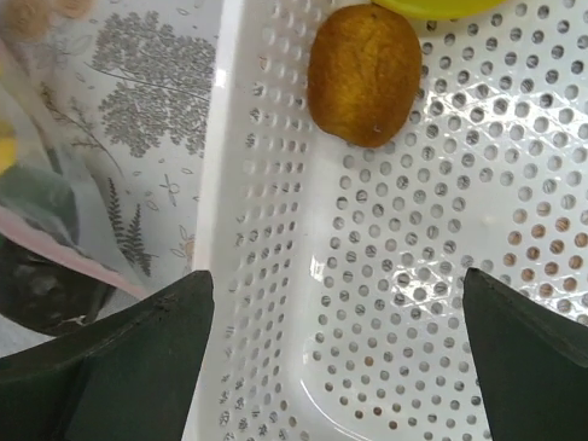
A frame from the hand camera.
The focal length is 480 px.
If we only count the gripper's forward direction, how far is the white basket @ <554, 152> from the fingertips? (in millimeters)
99 millimeters
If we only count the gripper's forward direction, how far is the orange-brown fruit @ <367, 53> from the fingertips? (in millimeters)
114 millimeters
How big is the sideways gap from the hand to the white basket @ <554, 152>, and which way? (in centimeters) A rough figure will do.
Right: 11 centimeters
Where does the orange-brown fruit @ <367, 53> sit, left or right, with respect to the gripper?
Right
